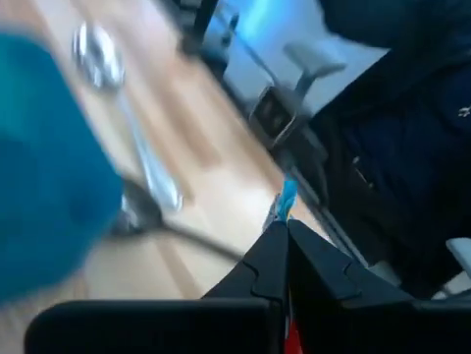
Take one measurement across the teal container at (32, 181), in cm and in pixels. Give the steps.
Real size ≈ 12.7 cm
Edge pixels: (32, 39), (32, 289)
Size in the image = 289 − 39 = 250 px
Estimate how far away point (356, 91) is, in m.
0.769
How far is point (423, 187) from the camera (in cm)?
63.6
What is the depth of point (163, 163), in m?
0.246
